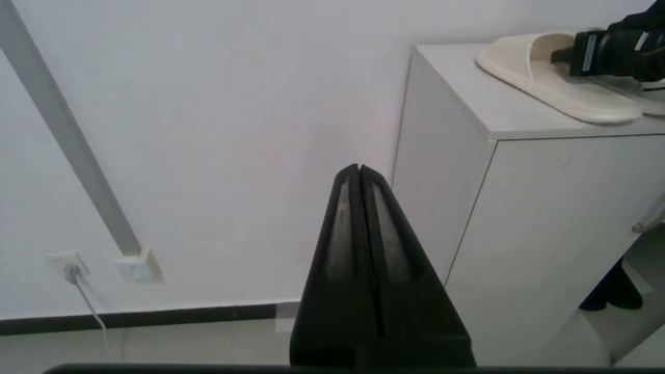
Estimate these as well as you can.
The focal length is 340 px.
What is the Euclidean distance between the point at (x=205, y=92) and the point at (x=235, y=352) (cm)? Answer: 64.2 cm.
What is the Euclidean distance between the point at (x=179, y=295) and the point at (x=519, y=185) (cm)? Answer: 78.7 cm.
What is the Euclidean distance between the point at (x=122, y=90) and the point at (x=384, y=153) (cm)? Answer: 41.8 cm.
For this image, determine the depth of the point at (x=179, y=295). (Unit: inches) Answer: 32.5 in.
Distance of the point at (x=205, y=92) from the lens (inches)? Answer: 19.9 in.
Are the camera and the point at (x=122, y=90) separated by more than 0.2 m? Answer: Yes.
